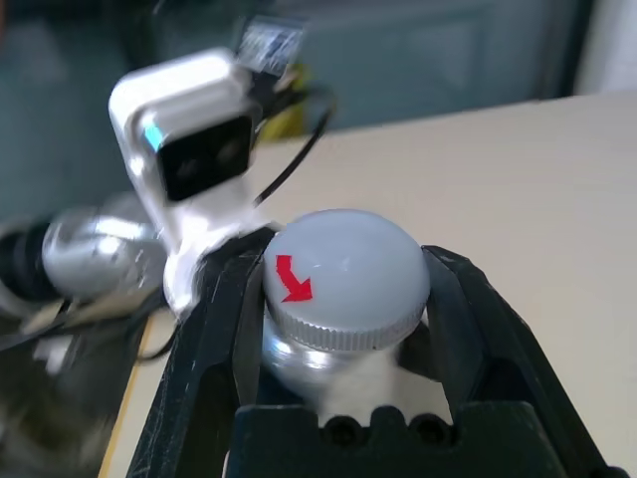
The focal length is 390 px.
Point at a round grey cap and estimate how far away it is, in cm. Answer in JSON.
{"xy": [345, 281], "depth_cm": 11.1}
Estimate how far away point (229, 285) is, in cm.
10.0
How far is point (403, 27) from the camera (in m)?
1.203
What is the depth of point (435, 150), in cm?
59.8
